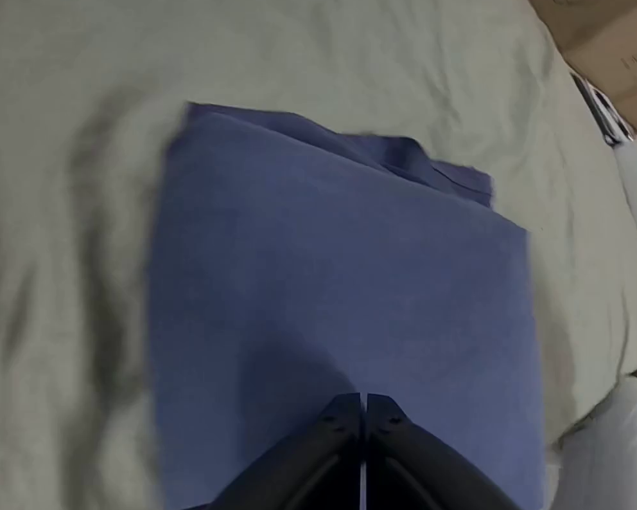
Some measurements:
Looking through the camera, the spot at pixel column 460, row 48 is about 12.6 in away.
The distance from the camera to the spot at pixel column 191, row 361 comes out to 5.3 in.
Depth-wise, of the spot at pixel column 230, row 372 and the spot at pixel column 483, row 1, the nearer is the spot at pixel column 230, row 372.
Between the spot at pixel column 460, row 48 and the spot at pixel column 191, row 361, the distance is 14.6 in.
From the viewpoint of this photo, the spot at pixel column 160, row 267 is 5.7 in away.
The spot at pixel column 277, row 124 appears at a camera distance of 7.3 in.
